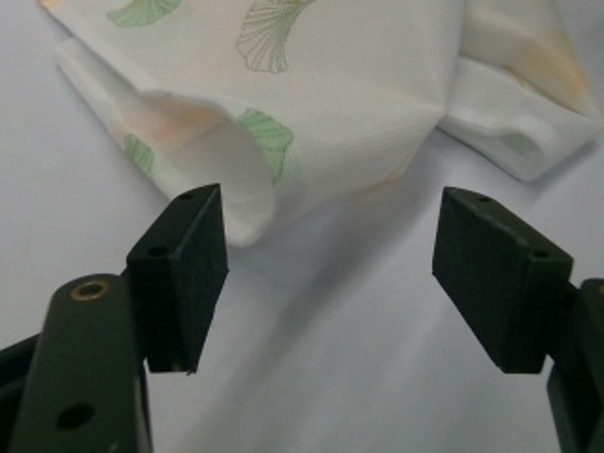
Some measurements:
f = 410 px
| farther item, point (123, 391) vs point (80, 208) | point (80, 208) |
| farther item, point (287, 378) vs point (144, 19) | point (144, 19) |
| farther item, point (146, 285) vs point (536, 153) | point (536, 153) |
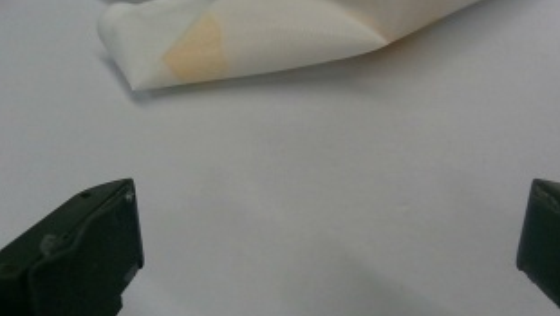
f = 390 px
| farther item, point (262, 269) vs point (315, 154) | point (315, 154) |
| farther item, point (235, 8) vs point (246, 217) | point (235, 8) |
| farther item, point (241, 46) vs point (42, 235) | point (241, 46) |
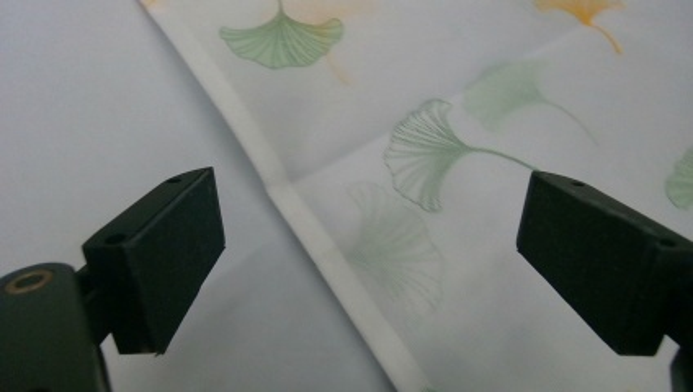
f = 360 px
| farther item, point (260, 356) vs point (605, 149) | point (605, 149) |
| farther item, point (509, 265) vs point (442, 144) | point (442, 144) |
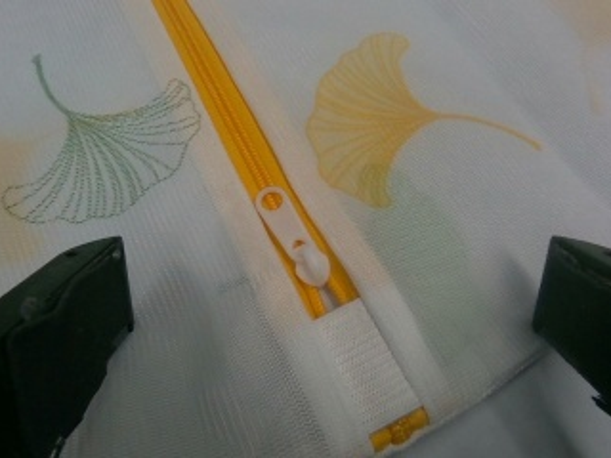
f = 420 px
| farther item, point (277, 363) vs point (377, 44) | point (377, 44) |
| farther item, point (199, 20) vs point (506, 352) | point (199, 20) |
